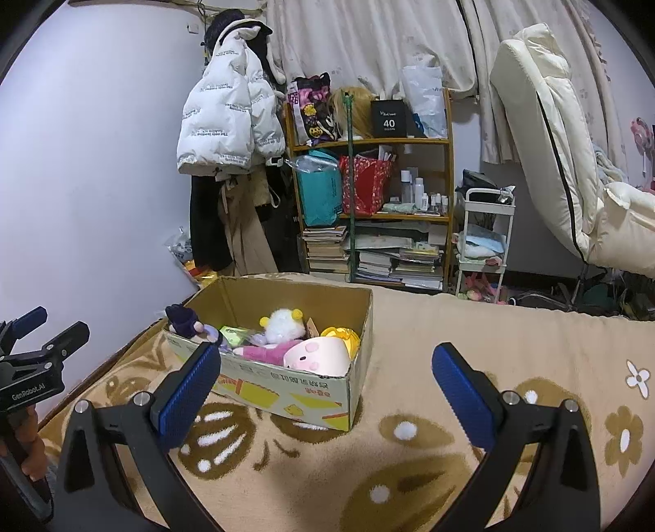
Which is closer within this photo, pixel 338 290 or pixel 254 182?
pixel 338 290

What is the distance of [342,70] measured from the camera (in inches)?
37.07

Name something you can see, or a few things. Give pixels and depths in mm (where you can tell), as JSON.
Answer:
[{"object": "pink plush", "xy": [317, 354], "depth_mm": 242}, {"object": "cream chair", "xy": [552, 163]}]

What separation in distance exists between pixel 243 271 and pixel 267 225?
0.262 m

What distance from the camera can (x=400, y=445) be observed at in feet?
0.737

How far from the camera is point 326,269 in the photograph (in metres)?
1.222

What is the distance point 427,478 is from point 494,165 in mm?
1279

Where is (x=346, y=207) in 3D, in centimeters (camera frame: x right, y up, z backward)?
(8.8, 27.8, -106.4)

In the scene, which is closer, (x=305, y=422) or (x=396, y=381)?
(x=305, y=422)

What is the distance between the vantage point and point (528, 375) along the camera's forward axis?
256 mm

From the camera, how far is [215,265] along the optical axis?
1.115 meters

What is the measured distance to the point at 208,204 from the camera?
3.297 feet

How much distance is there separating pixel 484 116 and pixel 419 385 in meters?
1.151

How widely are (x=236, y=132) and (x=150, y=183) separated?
572 millimetres

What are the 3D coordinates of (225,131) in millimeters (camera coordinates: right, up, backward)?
(-354, 494, -740)

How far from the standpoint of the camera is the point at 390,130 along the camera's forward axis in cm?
87.3

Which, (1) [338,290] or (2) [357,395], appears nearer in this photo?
(2) [357,395]

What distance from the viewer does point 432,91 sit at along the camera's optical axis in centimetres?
74.3
